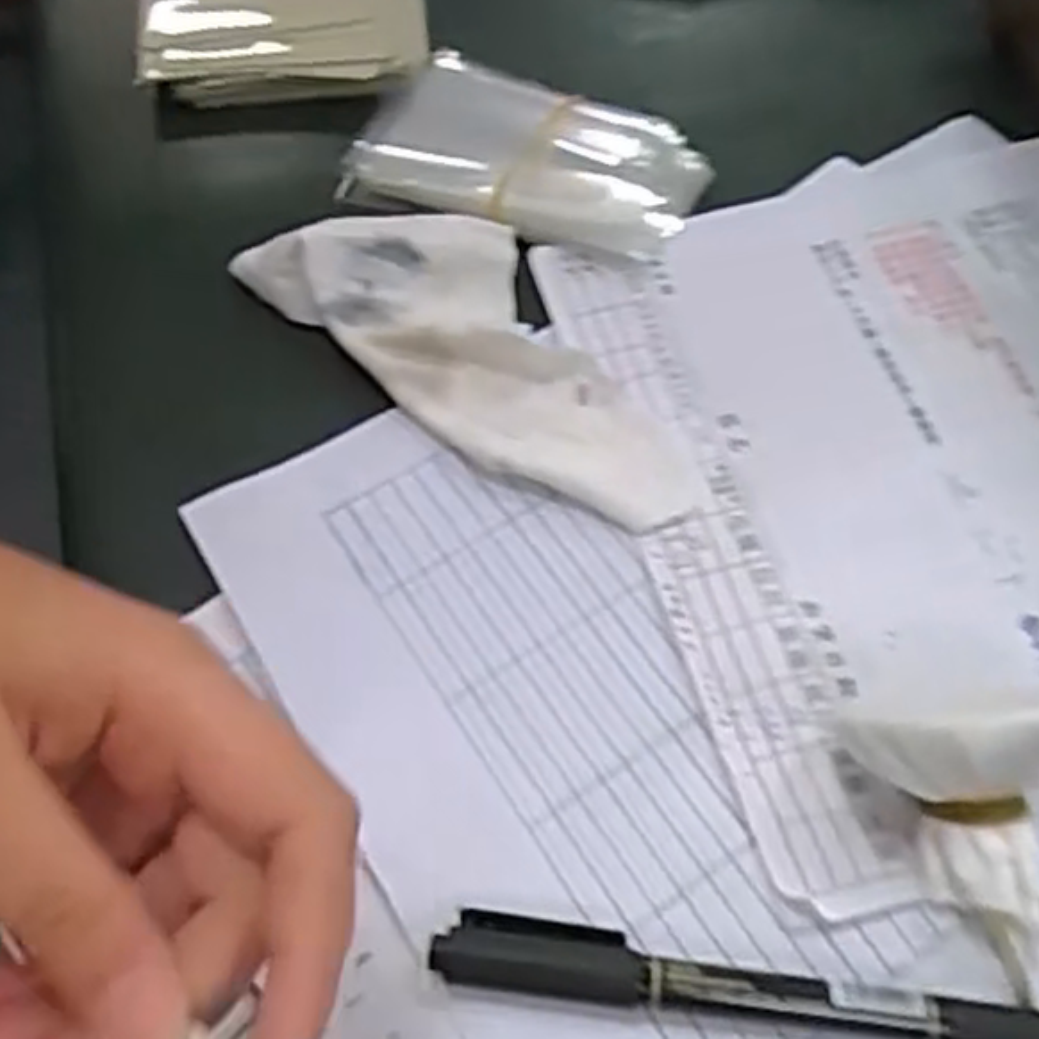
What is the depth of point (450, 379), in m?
0.37
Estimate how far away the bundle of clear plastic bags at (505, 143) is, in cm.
43.1
